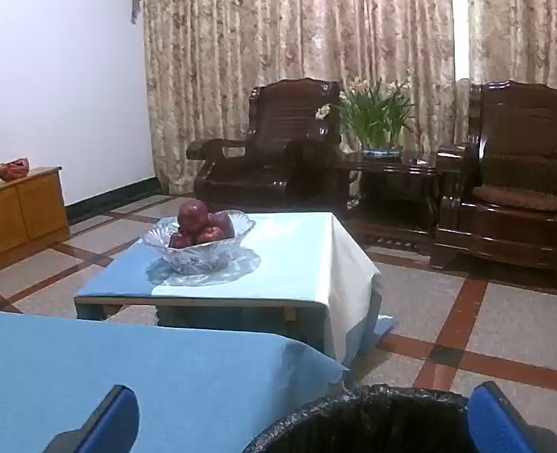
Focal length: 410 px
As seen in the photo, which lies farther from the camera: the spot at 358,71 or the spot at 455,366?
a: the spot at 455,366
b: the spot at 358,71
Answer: b
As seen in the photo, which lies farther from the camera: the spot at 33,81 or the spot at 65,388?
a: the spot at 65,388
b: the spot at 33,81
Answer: b
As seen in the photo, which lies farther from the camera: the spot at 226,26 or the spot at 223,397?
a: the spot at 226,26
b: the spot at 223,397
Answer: a
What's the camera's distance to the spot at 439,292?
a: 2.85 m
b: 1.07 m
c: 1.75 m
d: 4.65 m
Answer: c
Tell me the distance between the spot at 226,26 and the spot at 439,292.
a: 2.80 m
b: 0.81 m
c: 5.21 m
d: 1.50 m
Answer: a
